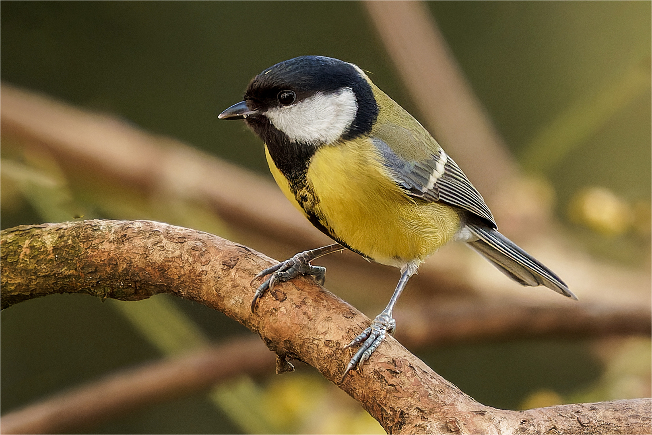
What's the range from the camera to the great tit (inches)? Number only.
10.0
